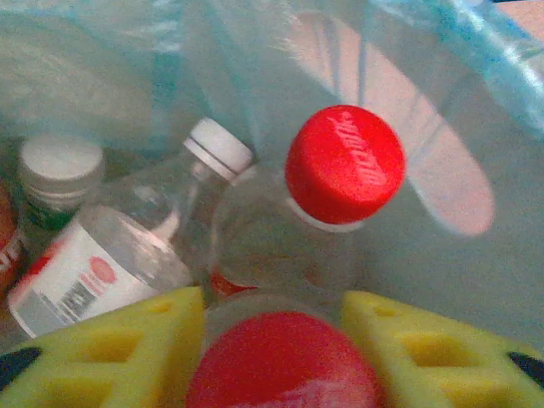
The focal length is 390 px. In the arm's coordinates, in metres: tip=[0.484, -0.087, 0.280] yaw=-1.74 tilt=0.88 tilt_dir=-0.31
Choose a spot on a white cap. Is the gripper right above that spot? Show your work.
White cap: at (60, 164)
Spot straight below the gripper: (270, 310)
Error right in the picture: about -0.092 m
Error up in the picture: about 0.073 m
Picture right, in the arm's axes = (cos(yaw), sin(yaw)) = (cos(-1.74), sin(-1.74)) = (-0.168, -0.986)
Picture up, in the arm's axes = (-sin(yaw), cos(yaw)) = (0.986, -0.168)
Move = error right * picture right + error up * picture up = -0.092 * (-0.168, -0.986) + 0.073 * (0.986, -0.168) = (0.087, 0.078) m
Goal = tip + move = (0.484, -0.087) + (0.087, 0.078) = (0.571, -0.009) m
Length of the move = sqrt(0.087^2 + 0.078^2) = 0.117 m
Lined up (within 0.02 m)? 0.117 >= 0.02, so no
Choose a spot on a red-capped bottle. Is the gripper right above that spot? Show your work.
Red-capped bottle: at (332, 178)
Spot straight below the gripper: (270, 310)
Error right in the picture: about 0.014 m
Error up in the picture: about 0.031 m
Picture right, in the arm's axes = (cos(yaw), sin(yaw)) = (cos(-1.74), sin(-1.74)) = (-0.168, -0.986)
Picture up, in the arm's axes = (-sin(yaw), cos(yaw)) = (0.986, -0.168)
Move = error right * picture right + error up * picture up = 0.014 * (-0.168, -0.986) + 0.031 * (0.986, -0.168) = (0.028, -0.019) m
Goal = tip + move = (0.484, -0.087) + (0.028, -0.019) = (0.512, -0.106) m
Length of the move = sqrt(0.028^2 + (-0.019)^2) = 0.034 m
Lined up (within 0.02 m)? 0.034 >= 0.02, so no
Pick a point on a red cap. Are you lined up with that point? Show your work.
Red cap: at (346, 159)
Spot straight below the gripper: (270, 310)
Error right in the picture: about 0.017 m
Error up in the picture: about 0.036 m
Picture right, in the arm's axes = (cos(yaw), sin(yaw)) = (cos(-1.74), sin(-1.74)) = (-0.168, -0.986)
Picture up, in the arm's axes = (-sin(yaw), cos(yaw)) = (0.986, -0.168)
Move = error right * picture right + error up * picture up = 0.017 * (-0.168, -0.986) + 0.036 * (0.986, -0.168) = (0.033, -0.023) m
Goal = tip + move = (0.484, -0.087) + (0.033, -0.023) = (0.517, -0.110) m
Length of the move = sqrt(0.033^2 + (-0.023)^2) = 0.040 m
Lined up (within 0.02 m)? 0.040 >= 0.02, so no
